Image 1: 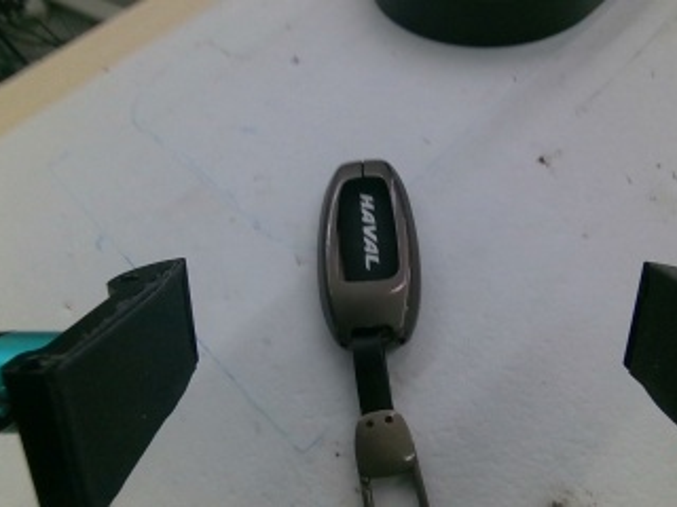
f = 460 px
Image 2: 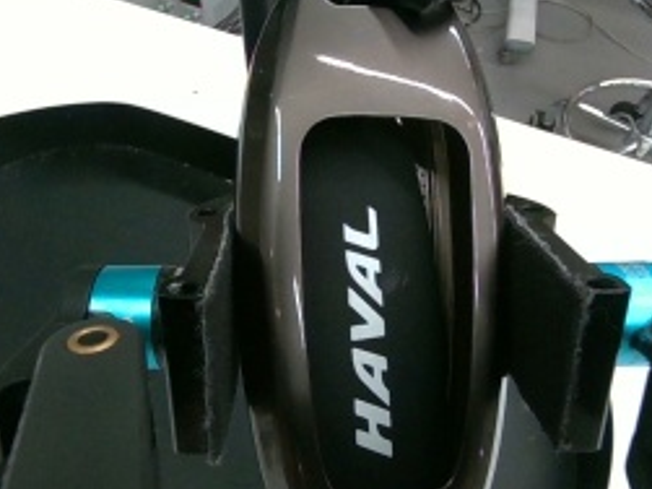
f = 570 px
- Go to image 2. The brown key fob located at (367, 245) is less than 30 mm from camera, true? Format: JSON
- {"result": false}
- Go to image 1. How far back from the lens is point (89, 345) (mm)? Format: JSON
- {"result_mm": 63}
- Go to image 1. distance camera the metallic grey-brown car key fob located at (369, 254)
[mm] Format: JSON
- {"result_mm": 187}
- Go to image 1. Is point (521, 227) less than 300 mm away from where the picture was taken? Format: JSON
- {"result": true}
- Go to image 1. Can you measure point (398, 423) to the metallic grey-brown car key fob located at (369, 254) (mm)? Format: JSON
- {"result_mm": 66}
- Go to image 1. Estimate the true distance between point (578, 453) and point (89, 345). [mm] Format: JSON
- {"result_mm": 160}
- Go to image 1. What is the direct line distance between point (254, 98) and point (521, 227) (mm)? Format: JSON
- {"result_mm": 166}
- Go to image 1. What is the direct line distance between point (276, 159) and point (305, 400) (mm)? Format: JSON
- {"result_mm": 125}
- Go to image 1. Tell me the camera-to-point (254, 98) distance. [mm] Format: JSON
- {"result_mm": 268}
